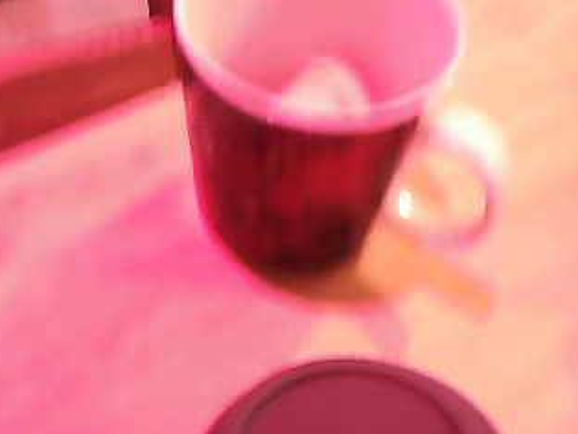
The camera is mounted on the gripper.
camera range to the cup near <291, 173> - 231 millimetres.
depth to the pale capsule near <326, 89> - 281 millimetres.
extra camera distance point <35, 2> compared to point <120, 399> - 1155 millimetres.
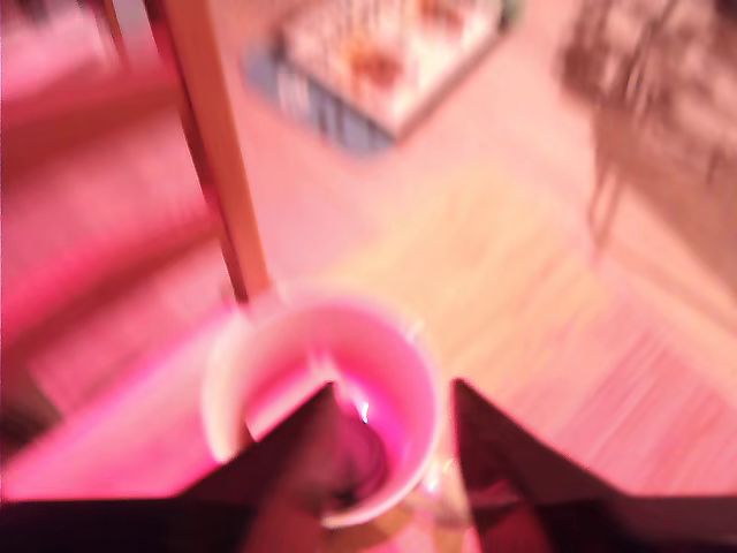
camera range to the coffee cup near <235, 363> - 186 millimetres.
depth to point <273, 57> - 1385 millimetres.
extra camera distance point <328, 100> compared to point <404, 505> - 1104 millimetres.
